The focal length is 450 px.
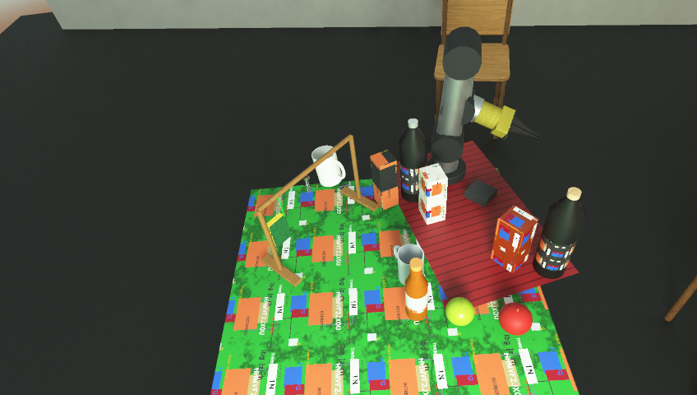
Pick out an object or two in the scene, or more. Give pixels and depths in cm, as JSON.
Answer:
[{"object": "mug", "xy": [328, 167], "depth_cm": 137.2}, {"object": "box", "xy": [480, 192], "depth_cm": 150.4}, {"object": "bottle", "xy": [560, 235], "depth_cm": 115.4}]

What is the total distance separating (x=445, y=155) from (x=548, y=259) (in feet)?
1.535

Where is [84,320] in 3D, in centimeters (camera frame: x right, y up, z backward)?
(-137.2, -63.8, -234.0)

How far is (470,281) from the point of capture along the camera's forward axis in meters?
1.311

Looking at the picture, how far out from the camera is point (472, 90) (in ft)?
4.555

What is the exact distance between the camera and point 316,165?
51.46 inches

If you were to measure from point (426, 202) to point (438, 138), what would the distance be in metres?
0.224

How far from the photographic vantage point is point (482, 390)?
1.096 meters

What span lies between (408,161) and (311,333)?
59.6 cm

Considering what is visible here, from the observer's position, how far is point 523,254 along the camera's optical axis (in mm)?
1289

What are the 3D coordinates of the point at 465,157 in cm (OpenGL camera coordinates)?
(43.6, 14.8, -167.8)

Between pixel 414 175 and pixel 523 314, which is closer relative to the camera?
pixel 523 314

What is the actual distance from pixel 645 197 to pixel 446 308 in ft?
6.217

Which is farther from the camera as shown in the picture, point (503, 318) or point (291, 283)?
point (291, 283)

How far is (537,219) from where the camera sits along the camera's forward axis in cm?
121.0

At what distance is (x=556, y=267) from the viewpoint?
124.6cm

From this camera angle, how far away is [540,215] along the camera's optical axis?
2480 millimetres

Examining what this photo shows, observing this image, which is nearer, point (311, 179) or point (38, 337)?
point (38, 337)
